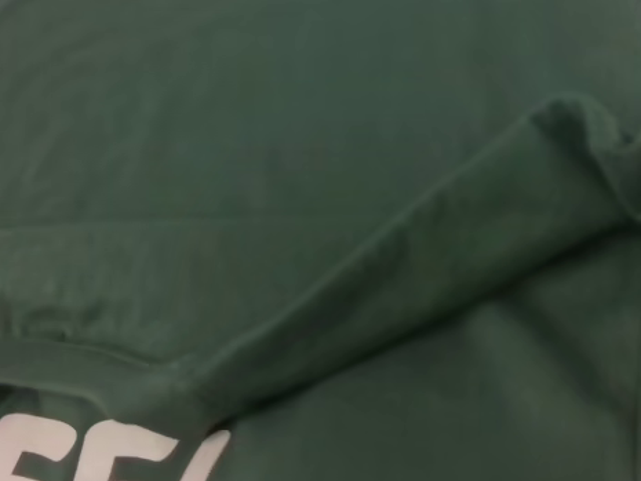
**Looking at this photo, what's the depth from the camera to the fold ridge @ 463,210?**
Its depth is about 24.3 centimetres.

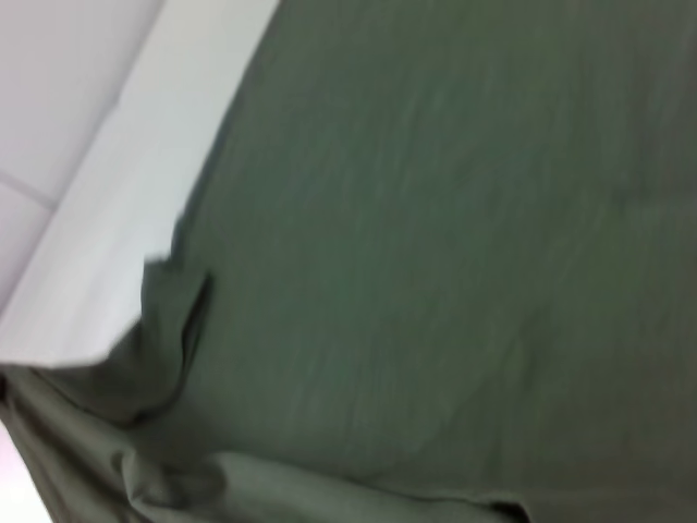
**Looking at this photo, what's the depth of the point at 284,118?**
Its depth is about 58.6 centimetres.

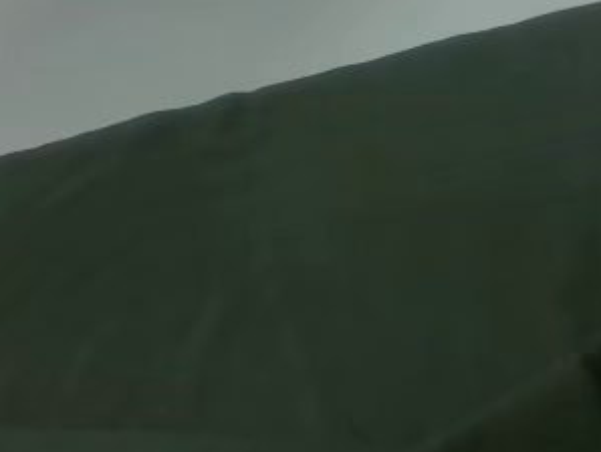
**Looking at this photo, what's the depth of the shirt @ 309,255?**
Its depth is about 51.9 centimetres.

